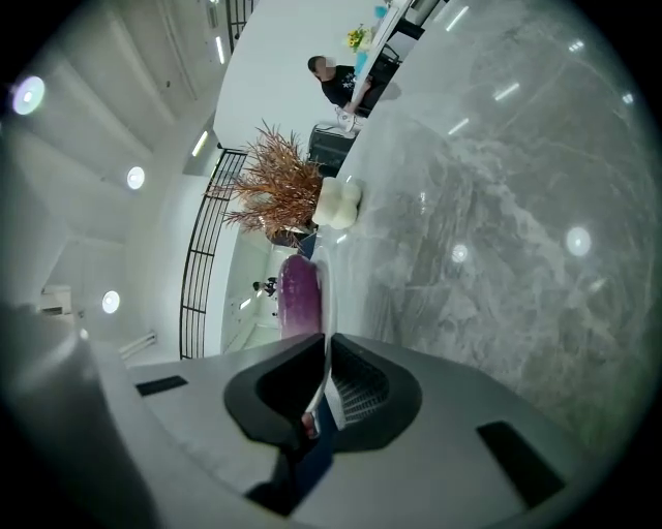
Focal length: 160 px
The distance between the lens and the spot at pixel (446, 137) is 0.10 metres.
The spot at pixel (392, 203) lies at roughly 0.18 metres from the camera.
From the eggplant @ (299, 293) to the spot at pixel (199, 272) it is 4.68 metres.
